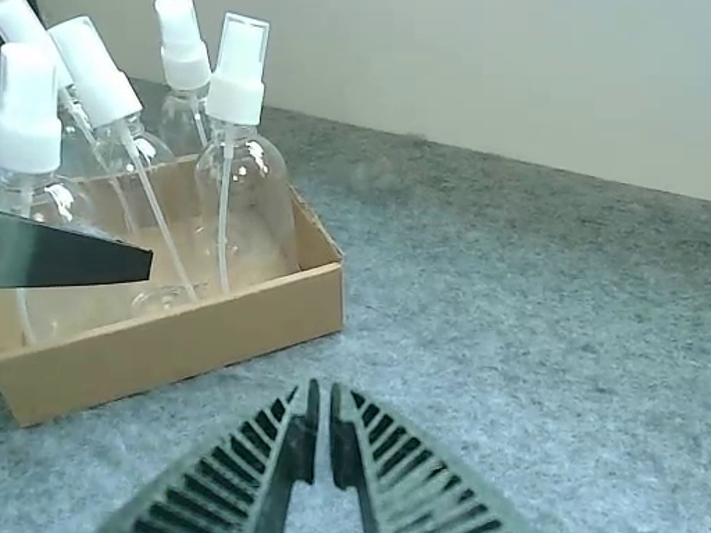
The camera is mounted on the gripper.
<question>Which of the image's two halves, left or right, should you print if you want the white rounded cap at <107, 95> out of the print? Answer in JSON.</question>
<answer>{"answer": "right"}</answer>
<question>For the white rounded cap at <107, 95> to come late in a sideways sweep across the picture, which side should the sweep start on, right or left? Answer in JSON.</question>
<answer>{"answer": "right"}</answer>
